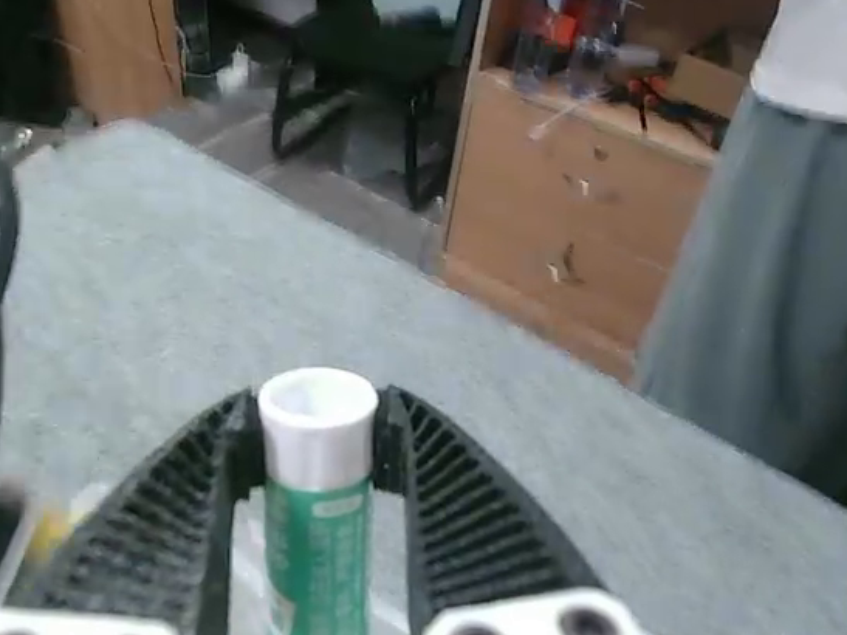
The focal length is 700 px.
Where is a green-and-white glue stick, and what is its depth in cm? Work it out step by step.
Pixel: (318, 533)
Edge pixels: (265, 519), (370, 519)
Span in pixels = 370 − 265 = 105 px
Real span ≈ 1.9 cm
Distance = focal length × real span ÷ span in pixels = 700 × 1.9 ÷ 105 = 12.7 cm
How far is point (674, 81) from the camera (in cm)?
119.1
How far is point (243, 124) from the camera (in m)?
2.184
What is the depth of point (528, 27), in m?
1.257
